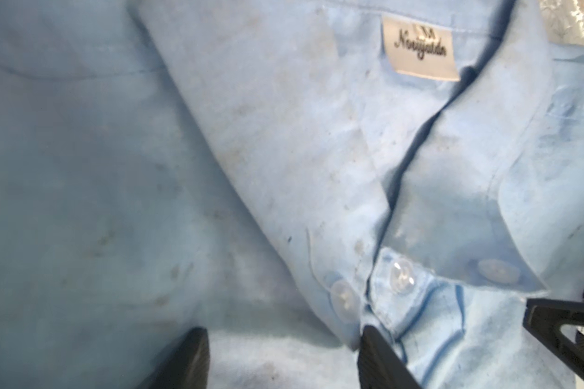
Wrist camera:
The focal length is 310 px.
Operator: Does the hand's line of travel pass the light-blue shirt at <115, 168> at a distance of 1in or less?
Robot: no
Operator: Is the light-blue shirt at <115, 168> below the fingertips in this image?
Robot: no
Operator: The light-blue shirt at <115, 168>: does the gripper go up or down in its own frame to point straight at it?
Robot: up
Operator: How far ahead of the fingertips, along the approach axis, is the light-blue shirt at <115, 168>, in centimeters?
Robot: roughly 1.5cm
